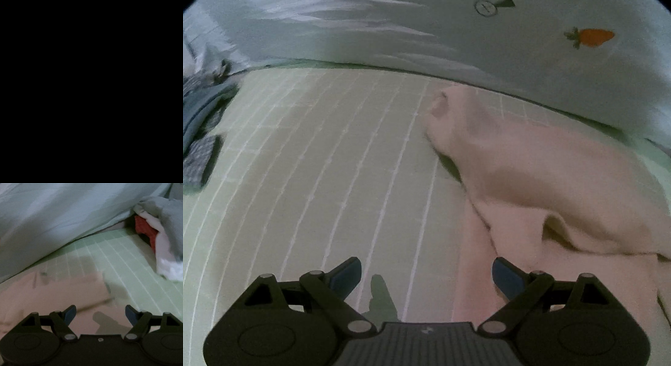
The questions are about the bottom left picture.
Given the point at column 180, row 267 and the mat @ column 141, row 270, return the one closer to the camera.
point at column 180, row 267
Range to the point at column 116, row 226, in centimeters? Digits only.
39.6
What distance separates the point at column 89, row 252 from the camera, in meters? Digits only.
0.319
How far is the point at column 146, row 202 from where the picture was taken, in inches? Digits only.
8.7
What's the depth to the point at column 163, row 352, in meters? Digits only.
0.032
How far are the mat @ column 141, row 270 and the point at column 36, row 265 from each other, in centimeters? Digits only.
33.1
